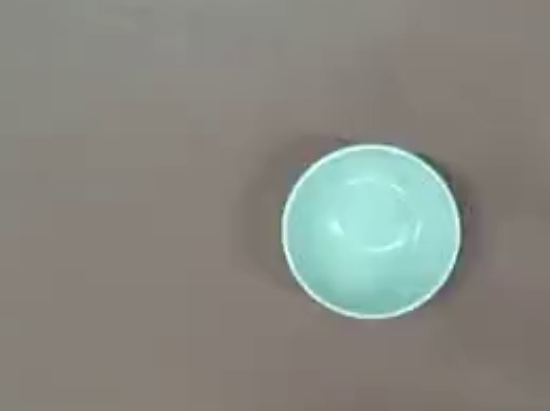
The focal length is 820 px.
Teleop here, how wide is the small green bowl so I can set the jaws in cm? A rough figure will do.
13
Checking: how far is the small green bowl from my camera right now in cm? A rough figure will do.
60
